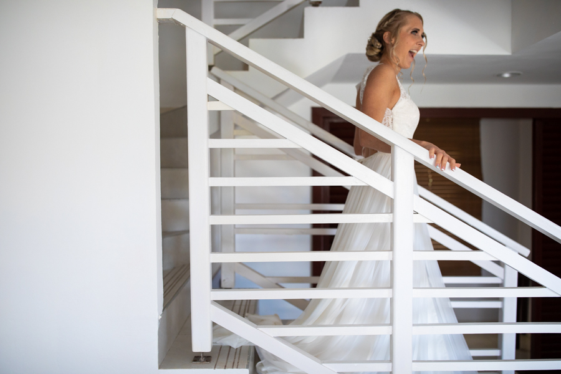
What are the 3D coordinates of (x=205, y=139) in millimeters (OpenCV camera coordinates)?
(-244, -155, 1227)

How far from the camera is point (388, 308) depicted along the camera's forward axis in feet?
4.86

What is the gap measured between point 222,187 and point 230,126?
0.41m

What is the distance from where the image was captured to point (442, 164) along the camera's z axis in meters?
1.16

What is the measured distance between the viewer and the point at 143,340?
4.14 ft

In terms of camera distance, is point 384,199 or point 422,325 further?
point 384,199

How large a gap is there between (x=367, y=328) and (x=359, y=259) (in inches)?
9.0

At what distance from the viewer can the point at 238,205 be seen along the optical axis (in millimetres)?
2582

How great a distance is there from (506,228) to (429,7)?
3.26 m

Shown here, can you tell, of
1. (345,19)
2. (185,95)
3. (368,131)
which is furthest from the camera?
(185,95)

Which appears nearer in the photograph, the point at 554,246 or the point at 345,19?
the point at 345,19

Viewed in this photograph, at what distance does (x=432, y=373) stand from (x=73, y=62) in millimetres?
1695

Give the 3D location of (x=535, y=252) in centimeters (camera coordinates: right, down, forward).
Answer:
(241, 62, 358)

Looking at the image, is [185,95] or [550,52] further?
[185,95]

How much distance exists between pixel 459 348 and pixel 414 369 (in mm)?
437

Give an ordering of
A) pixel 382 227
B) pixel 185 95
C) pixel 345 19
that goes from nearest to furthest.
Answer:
pixel 382 227
pixel 345 19
pixel 185 95

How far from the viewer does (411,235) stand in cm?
120

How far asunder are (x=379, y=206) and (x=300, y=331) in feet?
2.10

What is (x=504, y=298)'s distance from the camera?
1784 millimetres

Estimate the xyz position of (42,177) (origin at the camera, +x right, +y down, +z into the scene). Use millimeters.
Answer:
(-783, -32, 1242)

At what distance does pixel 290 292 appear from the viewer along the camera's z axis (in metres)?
1.23

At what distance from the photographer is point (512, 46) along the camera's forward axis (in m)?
2.31

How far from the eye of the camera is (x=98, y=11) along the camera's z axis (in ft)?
4.03
